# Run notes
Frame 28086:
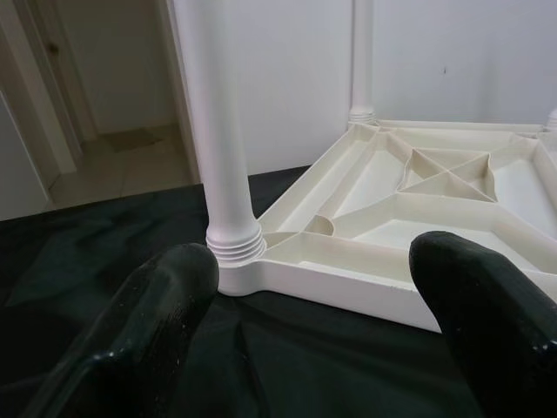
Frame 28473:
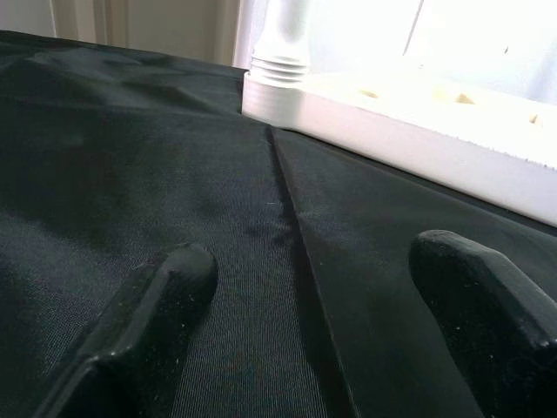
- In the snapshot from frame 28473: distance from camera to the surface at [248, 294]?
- I'd estimate 5.2 inches.
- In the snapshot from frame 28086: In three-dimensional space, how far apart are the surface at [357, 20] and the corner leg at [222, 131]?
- 16.7 inches
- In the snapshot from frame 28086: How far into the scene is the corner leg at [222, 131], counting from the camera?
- Around 10.5 inches.
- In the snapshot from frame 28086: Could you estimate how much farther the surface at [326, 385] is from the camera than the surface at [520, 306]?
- Close to 7.2 inches.
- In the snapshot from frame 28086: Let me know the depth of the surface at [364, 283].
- The depth is 10.7 inches.
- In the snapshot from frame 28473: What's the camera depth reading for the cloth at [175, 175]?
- About 8.0 inches.
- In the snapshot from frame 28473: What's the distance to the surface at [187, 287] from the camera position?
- The surface at [187, 287] sits about 3.1 inches away.
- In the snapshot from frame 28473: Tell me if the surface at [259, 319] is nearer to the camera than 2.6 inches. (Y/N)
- N
